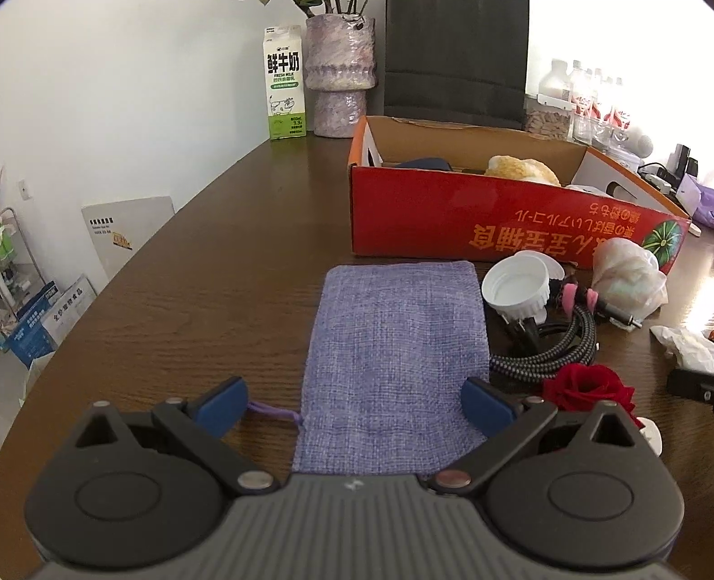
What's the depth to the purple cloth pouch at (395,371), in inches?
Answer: 6
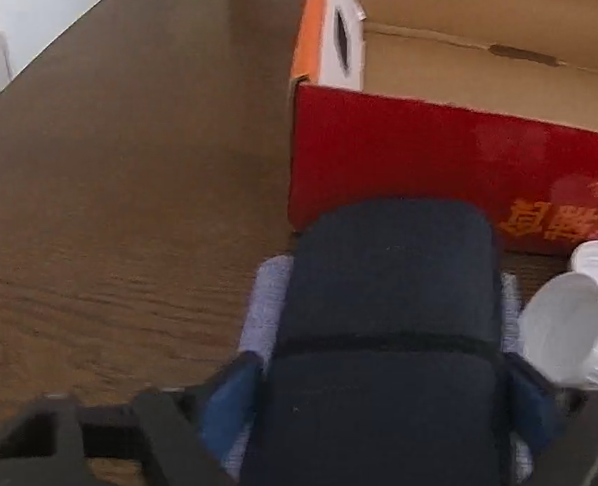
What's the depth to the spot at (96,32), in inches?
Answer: 15
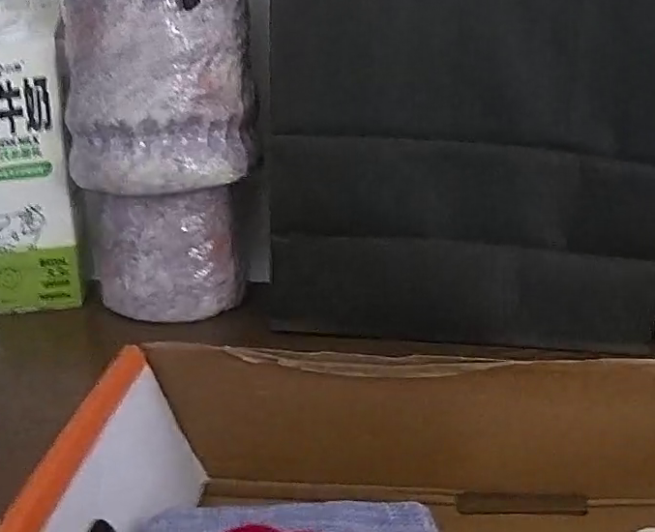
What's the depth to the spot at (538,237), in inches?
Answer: 17
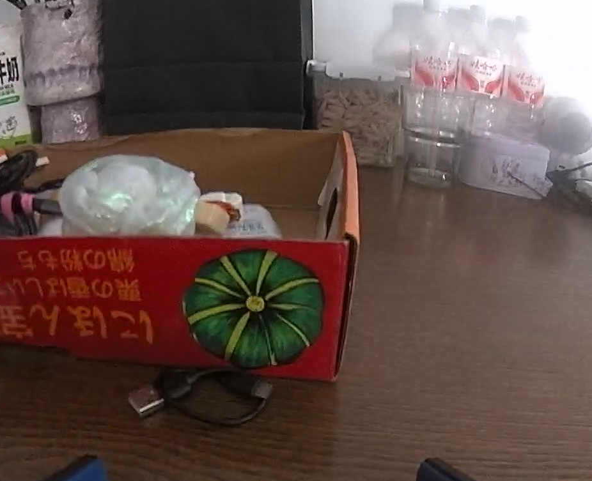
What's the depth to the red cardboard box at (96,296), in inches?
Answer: 8
